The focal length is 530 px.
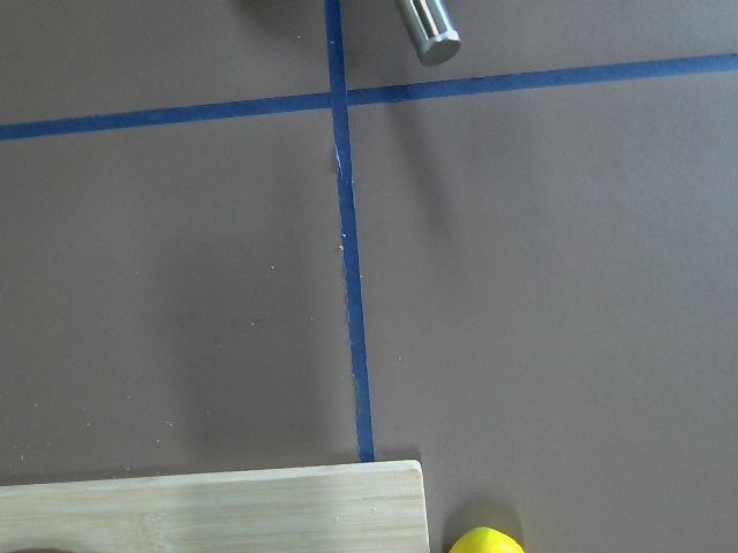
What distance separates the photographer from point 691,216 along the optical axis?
0.329m

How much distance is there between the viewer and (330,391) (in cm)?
34.3

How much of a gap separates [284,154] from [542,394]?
22.4cm

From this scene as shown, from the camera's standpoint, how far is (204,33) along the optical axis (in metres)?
0.343

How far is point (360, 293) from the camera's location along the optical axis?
341mm

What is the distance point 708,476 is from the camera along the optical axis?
332 mm

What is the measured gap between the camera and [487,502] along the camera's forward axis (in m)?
0.339

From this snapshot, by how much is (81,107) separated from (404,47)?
21.4 cm

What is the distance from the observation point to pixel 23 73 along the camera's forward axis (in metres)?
0.351

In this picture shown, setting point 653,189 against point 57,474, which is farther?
point 57,474

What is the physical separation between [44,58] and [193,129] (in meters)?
0.112

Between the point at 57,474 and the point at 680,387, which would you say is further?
the point at 57,474

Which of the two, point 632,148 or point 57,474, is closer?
point 632,148

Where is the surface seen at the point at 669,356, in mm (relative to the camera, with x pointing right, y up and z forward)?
(186, -51, 331)

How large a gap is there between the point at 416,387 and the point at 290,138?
17.9 centimetres

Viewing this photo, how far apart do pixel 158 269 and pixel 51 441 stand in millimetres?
138

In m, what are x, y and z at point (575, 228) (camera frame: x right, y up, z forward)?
(0.128, 0.029, 0.333)

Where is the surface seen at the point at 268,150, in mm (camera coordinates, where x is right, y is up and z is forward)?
(-66, 80, 342)

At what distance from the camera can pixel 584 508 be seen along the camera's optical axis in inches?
13.23

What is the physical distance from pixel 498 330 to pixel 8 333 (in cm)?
32.3

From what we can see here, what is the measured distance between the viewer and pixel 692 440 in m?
0.332
